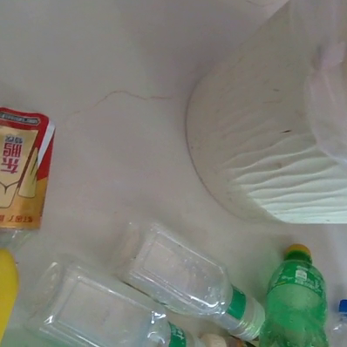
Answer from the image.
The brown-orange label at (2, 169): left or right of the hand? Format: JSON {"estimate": "left"}
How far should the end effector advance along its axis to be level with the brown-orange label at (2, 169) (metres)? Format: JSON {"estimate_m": 0.141}
